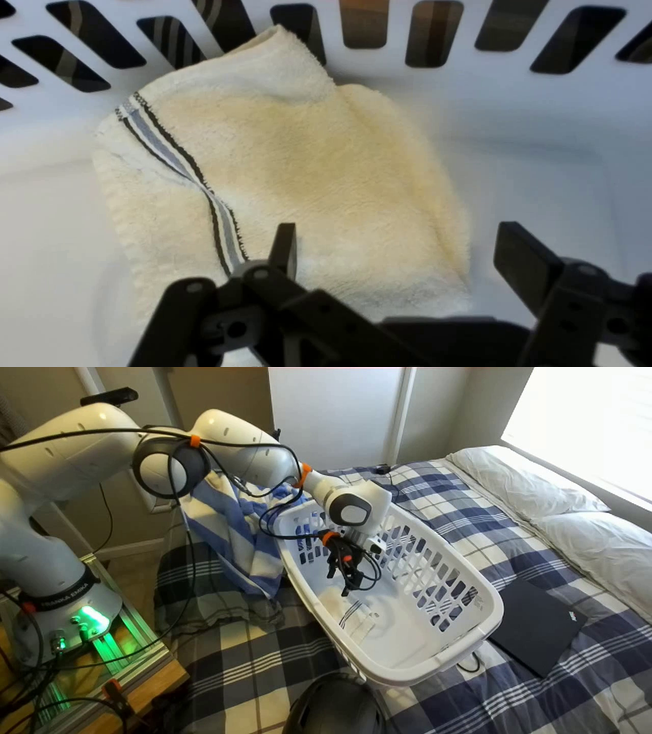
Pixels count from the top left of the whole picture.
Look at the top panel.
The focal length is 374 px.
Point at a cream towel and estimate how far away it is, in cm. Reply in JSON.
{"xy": [316, 169], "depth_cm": 18.6}
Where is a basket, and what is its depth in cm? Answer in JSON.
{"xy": [484, 112], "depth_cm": 21.1}
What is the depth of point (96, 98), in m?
0.225
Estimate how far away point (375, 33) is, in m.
0.180
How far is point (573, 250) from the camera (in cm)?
20.3
